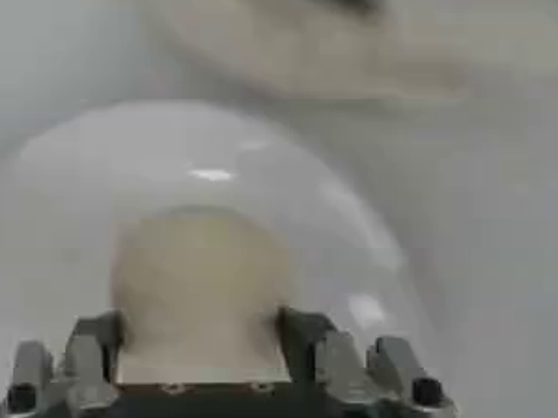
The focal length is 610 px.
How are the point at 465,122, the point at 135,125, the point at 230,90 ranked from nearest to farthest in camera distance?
1. the point at 135,125
2. the point at 230,90
3. the point at 465,122

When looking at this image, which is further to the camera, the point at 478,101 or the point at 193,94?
the point at 478,101

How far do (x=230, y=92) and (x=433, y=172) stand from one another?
0.15 m

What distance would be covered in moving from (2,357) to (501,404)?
322 mm

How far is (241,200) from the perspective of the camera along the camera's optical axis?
1.271 ft

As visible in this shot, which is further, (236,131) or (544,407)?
(544,407)

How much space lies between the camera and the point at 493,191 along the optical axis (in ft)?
1.51

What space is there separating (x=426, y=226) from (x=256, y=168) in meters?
0.13

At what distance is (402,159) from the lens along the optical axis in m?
0.44

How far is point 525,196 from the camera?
0.47 meters

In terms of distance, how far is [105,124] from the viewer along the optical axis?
1.164ft

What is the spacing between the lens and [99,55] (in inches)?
15.16

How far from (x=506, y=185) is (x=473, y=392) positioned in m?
0.15

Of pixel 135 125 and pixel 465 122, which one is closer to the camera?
pixel 135 125

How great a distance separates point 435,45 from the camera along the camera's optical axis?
0.798 feet

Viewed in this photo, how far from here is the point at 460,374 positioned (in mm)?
430

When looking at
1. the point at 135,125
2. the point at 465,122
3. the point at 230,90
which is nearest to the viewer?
the point at 135,125

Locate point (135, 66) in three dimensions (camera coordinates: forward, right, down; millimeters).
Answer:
(392, -96, -95)

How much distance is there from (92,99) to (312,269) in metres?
0.18

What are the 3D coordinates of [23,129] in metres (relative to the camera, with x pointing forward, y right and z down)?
(0.362, -0.161, -0.050)

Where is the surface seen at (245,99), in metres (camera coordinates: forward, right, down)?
(0.413, -0.024, -0.074)

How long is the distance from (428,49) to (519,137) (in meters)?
0.26

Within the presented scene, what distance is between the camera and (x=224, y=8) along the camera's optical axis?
336 millimetres
